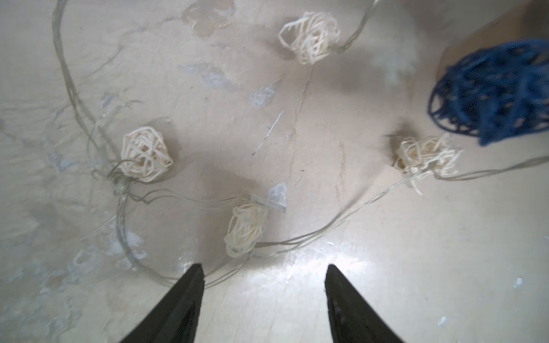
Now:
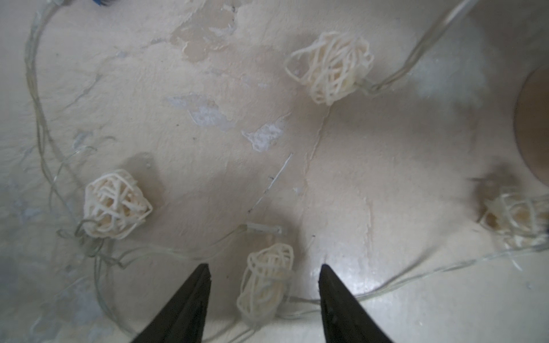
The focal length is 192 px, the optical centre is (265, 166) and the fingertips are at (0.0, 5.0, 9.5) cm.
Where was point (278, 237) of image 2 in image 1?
[276, 172]
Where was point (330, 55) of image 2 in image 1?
[311, 27]
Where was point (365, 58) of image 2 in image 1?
[334, 30]
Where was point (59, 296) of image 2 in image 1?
[97, 231]
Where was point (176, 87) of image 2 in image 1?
[188, 56]
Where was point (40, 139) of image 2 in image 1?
[72, 99]
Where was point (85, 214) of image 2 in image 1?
[123, 157]
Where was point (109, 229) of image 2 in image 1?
[140, 171]
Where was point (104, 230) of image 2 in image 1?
[137, 171]
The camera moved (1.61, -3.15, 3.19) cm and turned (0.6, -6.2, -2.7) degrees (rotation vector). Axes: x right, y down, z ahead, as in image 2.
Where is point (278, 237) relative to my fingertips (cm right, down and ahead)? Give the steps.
Same point in image 1: (276, 172)
Lens distortion: small
With the camera's turn undone = (276, 172) rotated by (-0.6, 6.2, 2.7) degrees = (297, 175)
Disparity in y = 175 - 237 = -62 px
Pixels from centre = 175 - 166 = 9 px
Depth = (focal length * move down - pixels from centre * move ahead) / disparity = (192 * (-3.15) - 9 * 3.19) / (-62) = (-604.8 - 28.71) / (-62) = -633.51 / (-62) = 10.2 cm
Right of the camera: about 0.7 cm
Down from the camera: about 3.5 cm
From the fingertips = (right, down, depth) - fingertips = (0.7, 3.5, 10.2) - (0.0, 5.0, 9.5) = (0.7, -1.5, 0.7) cm
If I closed now, would that point be between the fingertips? maybe
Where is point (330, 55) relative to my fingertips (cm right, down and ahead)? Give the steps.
Same point in image 1: (311, 27)
Lens distortion: small, but non-square pixels can throw off triangulation
Depth by eye: about 8.0 cm
Right of the camera: about 2.7 cm
Down from the camera: about -4.3 cm
From the fingertips = (right, down, depth) - fingertips = (2.7, -4.3, 8.0) - (0.0, 5.0, 9.5) = (2.7, -9.3, -1.5) cm
If I closed now, would that point be between the fingertips? no
